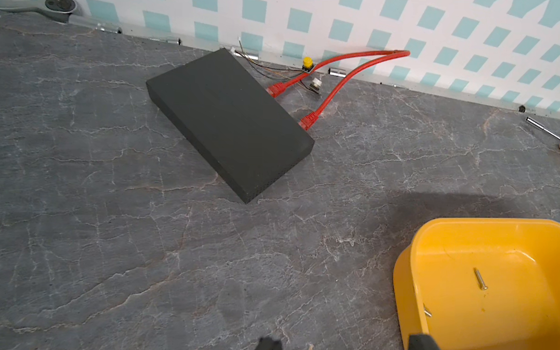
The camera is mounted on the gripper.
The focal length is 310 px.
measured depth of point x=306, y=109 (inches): 16.1
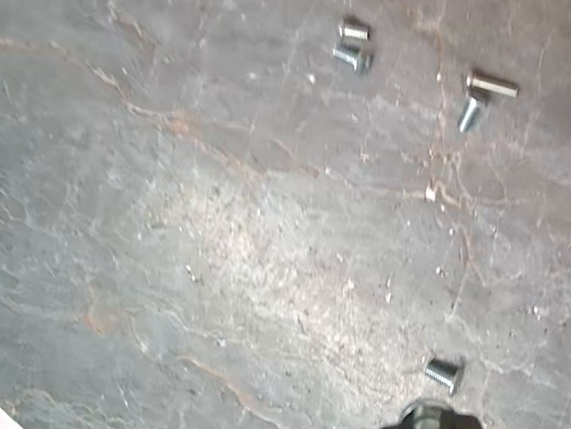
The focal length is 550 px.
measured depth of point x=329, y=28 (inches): 9.5
